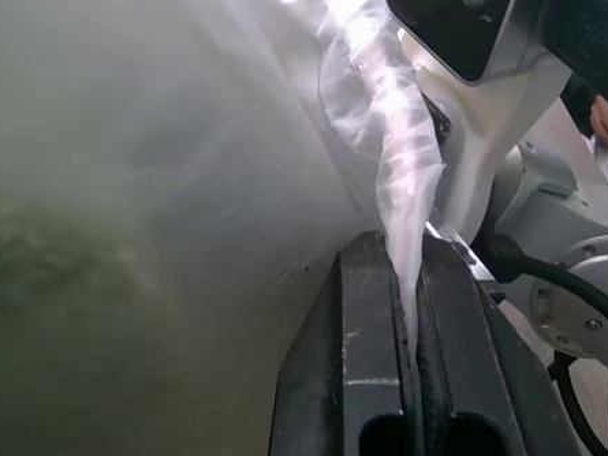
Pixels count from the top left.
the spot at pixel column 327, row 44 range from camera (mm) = 97
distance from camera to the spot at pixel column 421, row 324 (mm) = 68
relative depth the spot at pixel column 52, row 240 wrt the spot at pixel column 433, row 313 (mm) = 36
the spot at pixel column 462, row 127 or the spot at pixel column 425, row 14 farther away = spot at pixel column 462, row 127
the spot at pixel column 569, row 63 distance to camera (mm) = 99
